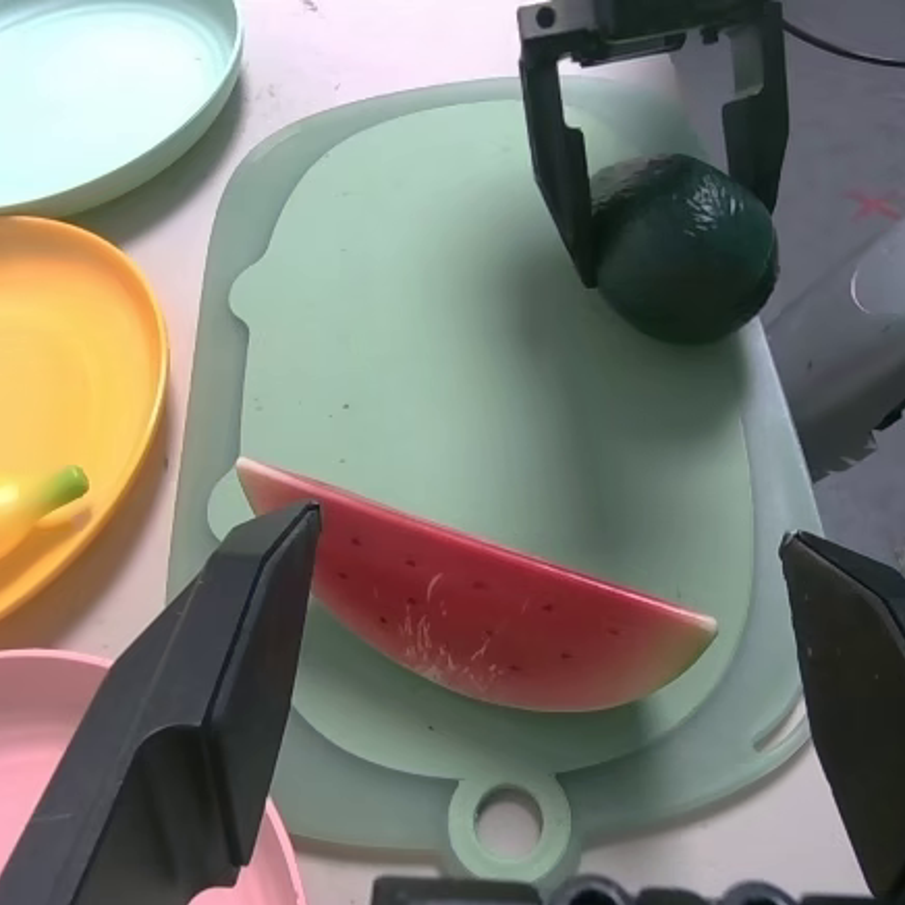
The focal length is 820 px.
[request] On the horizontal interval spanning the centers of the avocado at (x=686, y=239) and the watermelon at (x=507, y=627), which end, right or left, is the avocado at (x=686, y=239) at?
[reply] right
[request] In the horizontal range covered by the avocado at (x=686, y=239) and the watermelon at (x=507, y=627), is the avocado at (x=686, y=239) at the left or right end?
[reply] right
